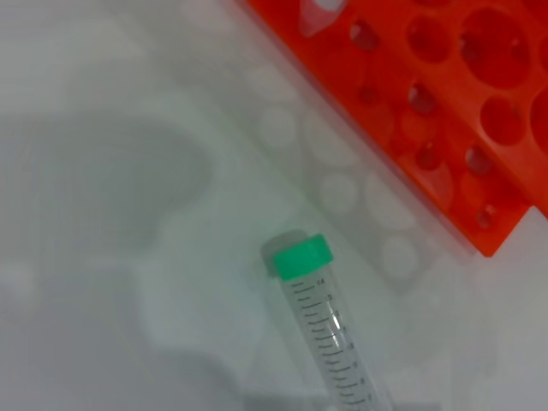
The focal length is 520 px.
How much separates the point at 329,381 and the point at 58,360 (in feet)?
0.314

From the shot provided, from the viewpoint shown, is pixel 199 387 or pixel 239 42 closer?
pixel 199 387

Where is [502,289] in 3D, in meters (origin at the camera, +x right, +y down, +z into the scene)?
(0.099, 0.035, 0.223)

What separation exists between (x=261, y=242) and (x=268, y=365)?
45 mm

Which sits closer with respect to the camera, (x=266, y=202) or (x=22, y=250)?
(x=22, y=250)

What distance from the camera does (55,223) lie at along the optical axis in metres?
0.181

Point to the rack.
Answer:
[428, 103]

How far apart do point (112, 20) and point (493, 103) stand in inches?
5.46

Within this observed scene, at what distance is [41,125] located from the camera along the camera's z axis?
185mm

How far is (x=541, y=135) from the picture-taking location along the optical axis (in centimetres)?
18.5

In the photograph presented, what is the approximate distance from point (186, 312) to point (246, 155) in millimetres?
64

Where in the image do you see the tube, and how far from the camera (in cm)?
[329, 338], 19.3 cm

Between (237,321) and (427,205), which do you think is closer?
(237,321)

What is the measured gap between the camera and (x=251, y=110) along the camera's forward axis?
20.6 cm

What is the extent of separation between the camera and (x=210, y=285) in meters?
0.192

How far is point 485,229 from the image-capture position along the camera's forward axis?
0.214 meters

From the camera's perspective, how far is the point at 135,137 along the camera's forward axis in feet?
0.632

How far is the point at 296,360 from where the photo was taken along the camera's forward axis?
19.6 cm

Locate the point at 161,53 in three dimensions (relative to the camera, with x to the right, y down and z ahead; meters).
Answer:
(-0.041, -0.059, 0.200)
